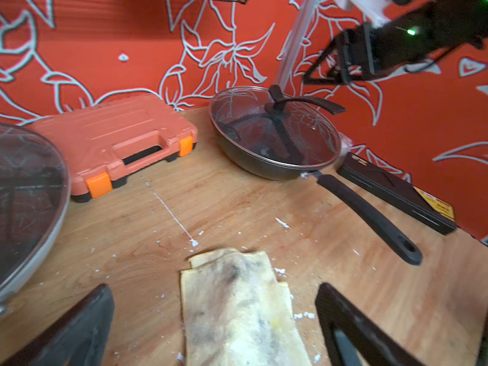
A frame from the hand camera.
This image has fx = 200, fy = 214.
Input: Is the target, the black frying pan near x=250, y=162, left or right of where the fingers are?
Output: Right, as far as I can tell.
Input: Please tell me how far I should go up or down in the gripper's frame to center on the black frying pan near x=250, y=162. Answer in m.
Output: The gripper should go 0.070 metres down.
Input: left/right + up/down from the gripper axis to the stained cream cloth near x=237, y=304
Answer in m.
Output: It's 0.029 metres right and 0.161 metres down.
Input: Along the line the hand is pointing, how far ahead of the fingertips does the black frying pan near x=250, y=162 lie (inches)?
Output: About 12.3 inches.
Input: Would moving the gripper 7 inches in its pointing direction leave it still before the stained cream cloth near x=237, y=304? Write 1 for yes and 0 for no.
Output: 0
